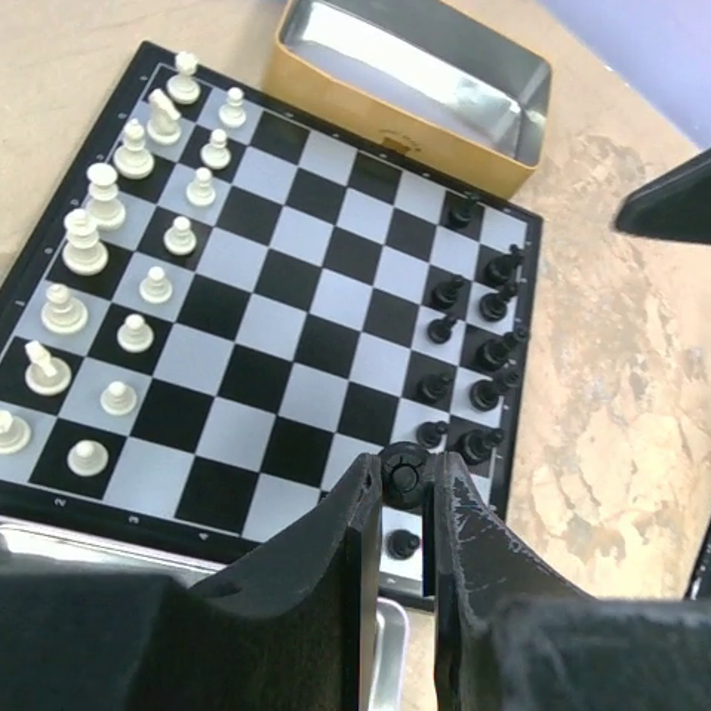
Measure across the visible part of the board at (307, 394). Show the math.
Real span ≈ 28.4 cm
Edges: (14, 263), (508, 484)
Apparent span = √((508 − 14)² + (484 − 263)²) = 541 px
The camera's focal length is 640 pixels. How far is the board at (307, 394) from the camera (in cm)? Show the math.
Distance = focal length × real span ÷ apparent span = 640 × 28.4 ÷ 541 = 33.6 cm
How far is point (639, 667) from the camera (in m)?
0.031
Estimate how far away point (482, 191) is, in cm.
45.1
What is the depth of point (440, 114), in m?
0.478
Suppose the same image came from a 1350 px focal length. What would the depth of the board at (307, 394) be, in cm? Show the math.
Distance = focal length × real span ÷ apparent span = 1350 × 28.4 ÷ 541 = 70.9 cm
